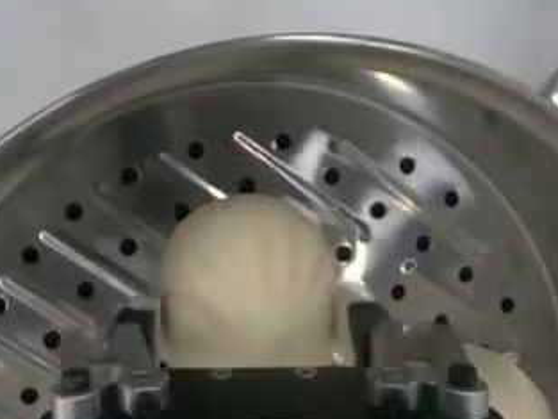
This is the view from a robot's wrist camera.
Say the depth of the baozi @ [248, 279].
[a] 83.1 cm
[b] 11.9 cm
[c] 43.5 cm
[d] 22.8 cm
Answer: d
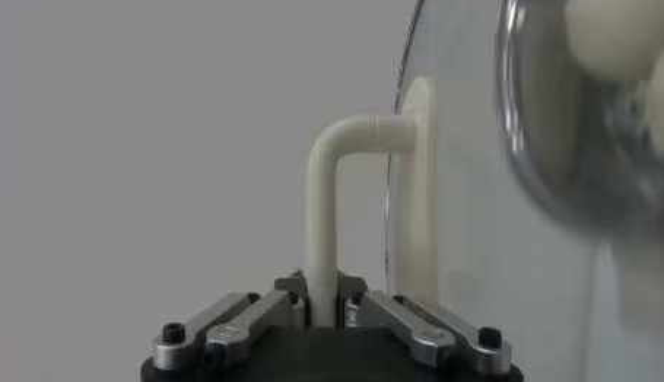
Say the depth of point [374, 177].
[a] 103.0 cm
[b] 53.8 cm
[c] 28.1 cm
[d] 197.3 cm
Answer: b
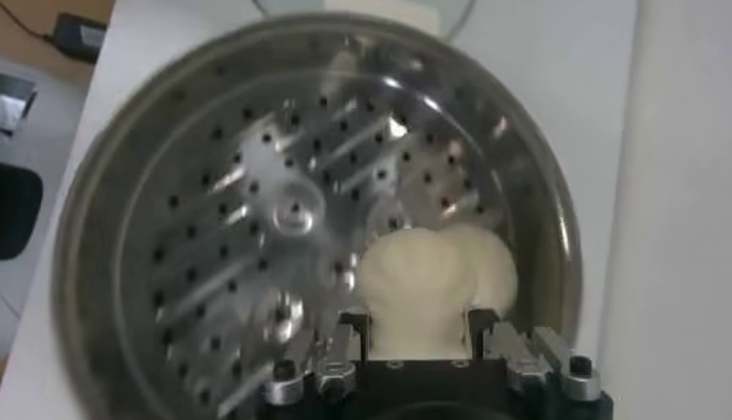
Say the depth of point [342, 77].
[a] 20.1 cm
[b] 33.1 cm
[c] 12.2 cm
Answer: b
